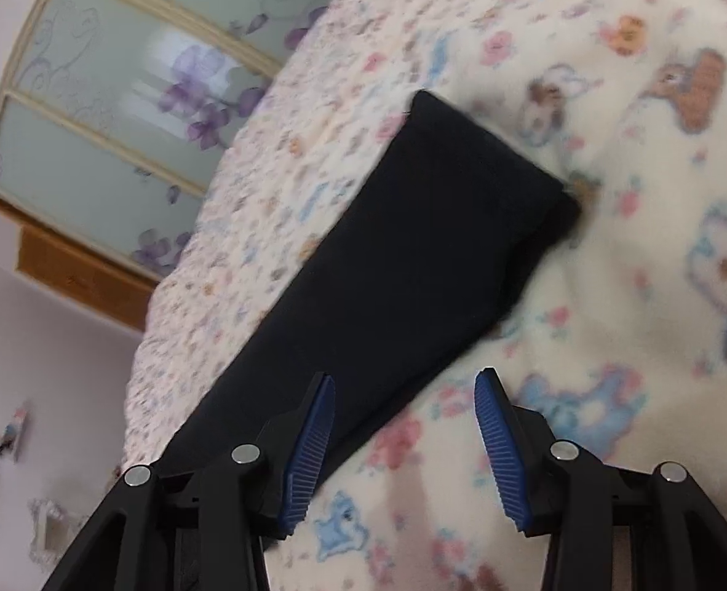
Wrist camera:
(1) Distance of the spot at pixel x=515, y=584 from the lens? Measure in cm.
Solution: 7.9 cm
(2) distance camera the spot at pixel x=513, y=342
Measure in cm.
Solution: 12.3 cm
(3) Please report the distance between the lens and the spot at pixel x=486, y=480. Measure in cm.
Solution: 10.5 cm
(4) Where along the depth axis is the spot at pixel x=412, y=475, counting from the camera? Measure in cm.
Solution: 13.2 cm
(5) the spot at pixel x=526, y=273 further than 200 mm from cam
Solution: No
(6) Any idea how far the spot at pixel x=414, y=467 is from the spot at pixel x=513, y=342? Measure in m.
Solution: 0.060 m
